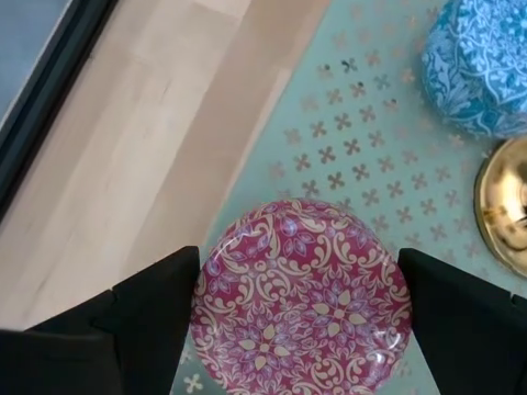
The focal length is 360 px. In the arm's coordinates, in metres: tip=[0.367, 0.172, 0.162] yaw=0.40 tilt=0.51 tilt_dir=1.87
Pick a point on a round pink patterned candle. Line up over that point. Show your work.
Round pink patterned candle: pixel (301, 291)
Spot straight below the gripper: (297, 262)
Error right in the picture ≈ -0.001 m
Error up in the picture ≈ -0.008 m
Picture right, in the arm's axes = (cos(yaw), sin(yaw)) = (cos(0.40), sin(0.40)) = (0.921, 0.389)
Picture up, in the arm's axes = (-sin(yaw), cos(yaw)) = (-0.389, 0.921)
Move = error right × picture right + error up × picture up = -0.001 × (0.921, 0.389) + (-0.008) × (-0.389, 0.921) = (0.002, -0.008) m
Goal = tip + move = (0.367, 0.172) + (0.002, -0.008) = (0.369, 0.164) m
Length of the move = √(0.002² + (-0.008)²) = 0.008 m
Already lined up (within 0.02 m)? 0.008 < 0.02, so yes
